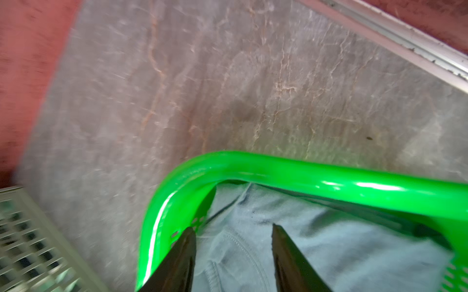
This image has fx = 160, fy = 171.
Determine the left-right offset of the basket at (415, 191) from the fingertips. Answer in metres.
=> It's 0.106 m to the right.
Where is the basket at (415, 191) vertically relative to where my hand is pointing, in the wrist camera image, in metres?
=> 0.022 m up in the wrist view.
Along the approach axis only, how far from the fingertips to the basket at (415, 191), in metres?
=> 0.012 m.
